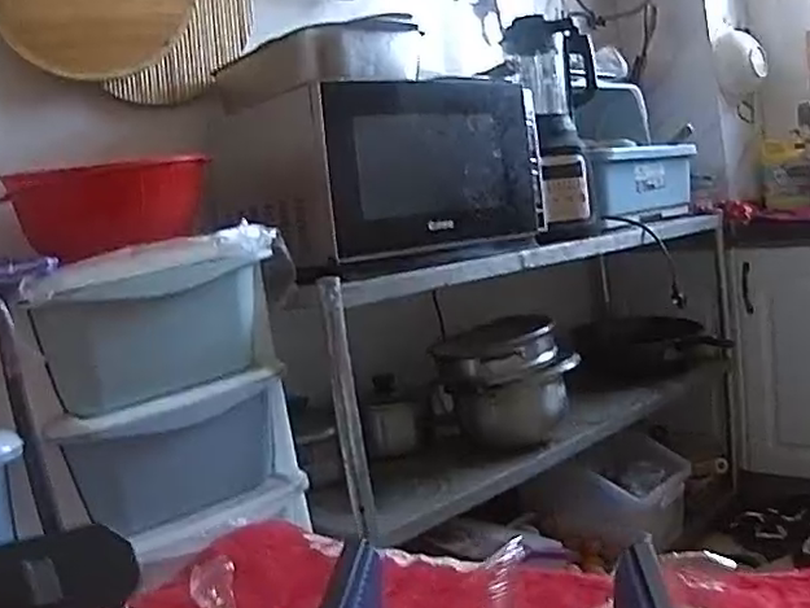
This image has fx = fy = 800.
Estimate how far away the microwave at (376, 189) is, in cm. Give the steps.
True size ≈ 26.3 cm
Endpoints: (361, 79), (387, 260)
Apparent size = √((387 - 361)² + (260 - 79)²) = 183 px
Distance from the camera = focal length · true size / apparent size = 800 · 26.3 / 183 = 115.0 cm
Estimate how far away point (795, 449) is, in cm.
190.7
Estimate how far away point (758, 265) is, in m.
1.845
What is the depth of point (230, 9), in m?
1.250
